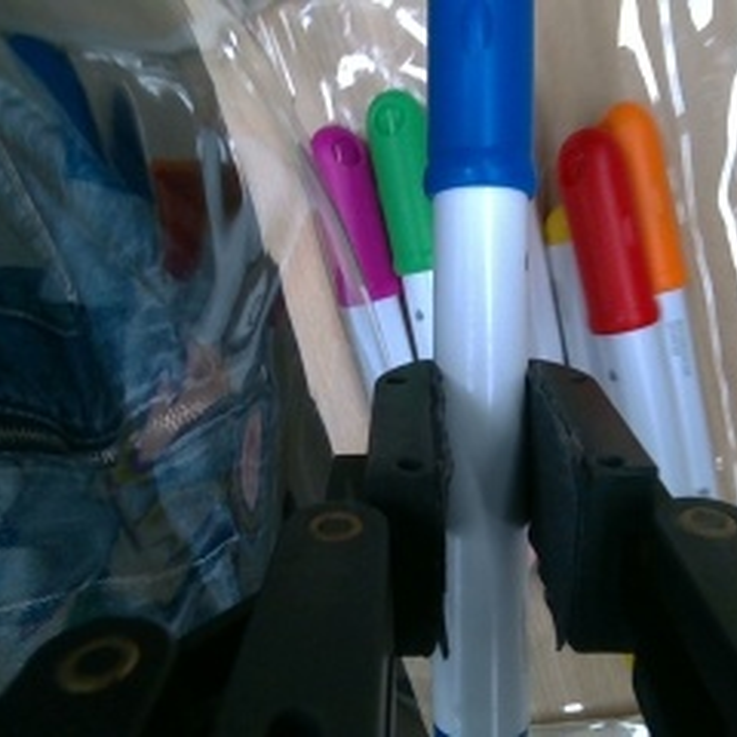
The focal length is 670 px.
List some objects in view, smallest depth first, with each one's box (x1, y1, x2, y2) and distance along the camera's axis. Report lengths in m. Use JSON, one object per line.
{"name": "orange capped marker", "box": [602, 101, 716, 497], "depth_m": 0.159}
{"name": "green capped marker", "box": [365, 89, 433, 359], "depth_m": 0.171}
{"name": "yellow capped marker", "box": [547, 206, 596, 375], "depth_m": 0.172}
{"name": "purple capped marker", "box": [310, 126, 415, 393], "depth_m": 0.180}

